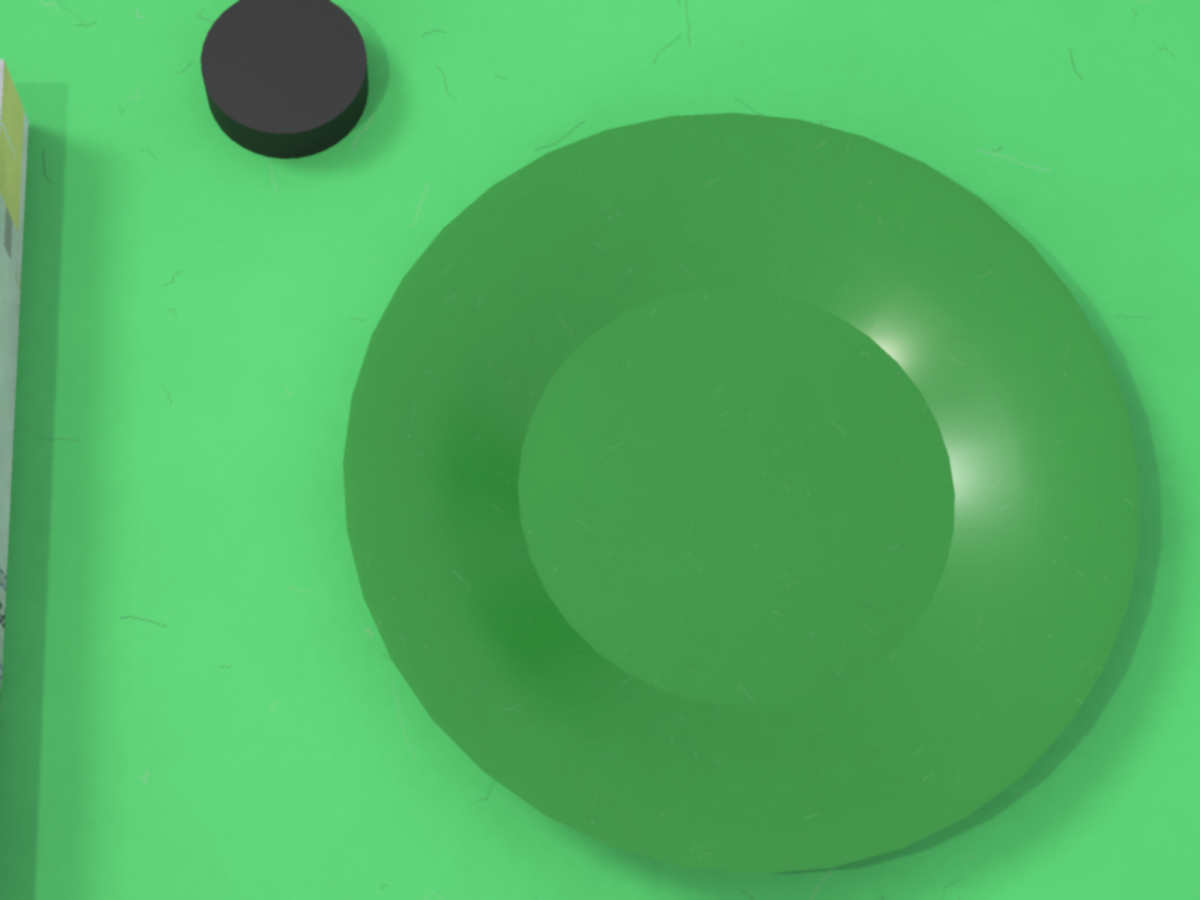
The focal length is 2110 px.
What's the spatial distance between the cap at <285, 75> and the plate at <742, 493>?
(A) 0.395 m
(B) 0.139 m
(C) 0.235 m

(B) 0.139 m

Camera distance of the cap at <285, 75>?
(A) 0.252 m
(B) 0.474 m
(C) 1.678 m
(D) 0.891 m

(B) 0.474 m

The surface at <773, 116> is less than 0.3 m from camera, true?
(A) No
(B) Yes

(A) No

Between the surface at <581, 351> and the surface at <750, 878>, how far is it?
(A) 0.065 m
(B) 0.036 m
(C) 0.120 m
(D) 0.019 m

(C) 0.120 m

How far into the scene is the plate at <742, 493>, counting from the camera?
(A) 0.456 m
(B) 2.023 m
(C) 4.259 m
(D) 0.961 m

(A) 0.456 m

